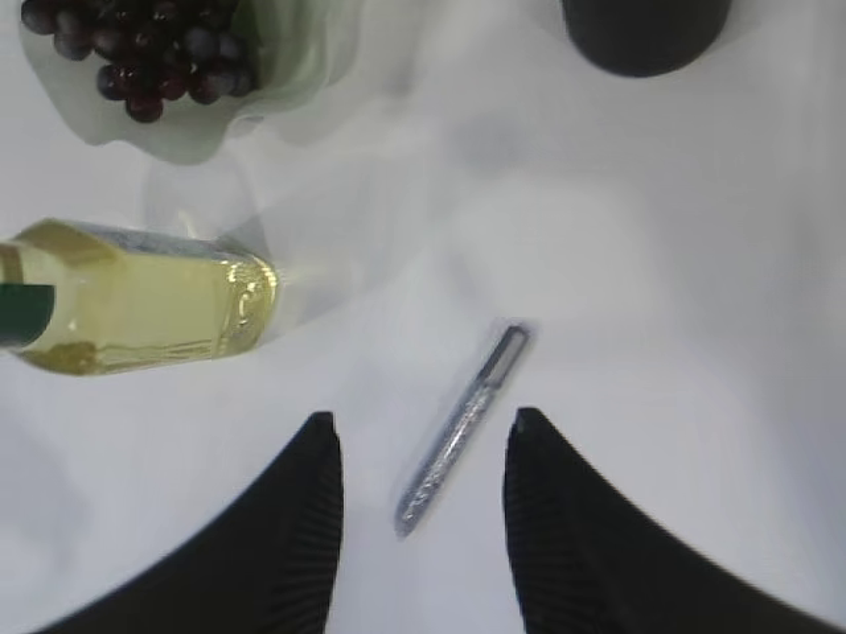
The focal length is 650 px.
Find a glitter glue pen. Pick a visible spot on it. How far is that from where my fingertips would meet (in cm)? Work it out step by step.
Where the fingertips would meet: pixel (419, 427), depth ≈ 12.1 cm
Glitter glue pen: pixel (463, 428), depth ≈ 33.9 cm
Ahead = object depth - fingertip depth = 33.9 - 12.1 = 21.8 cm
Right of the fingertips ≈ 2.1 cm
Down from the fingertips ≈ 4.6 cm
Distance = √(ahead² + right² + down²) = √(21.8² + 2.1² + 4.6²) = 22.4 cm
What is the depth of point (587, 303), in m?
0.33
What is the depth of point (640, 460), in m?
0.32
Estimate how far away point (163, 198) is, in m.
0.41
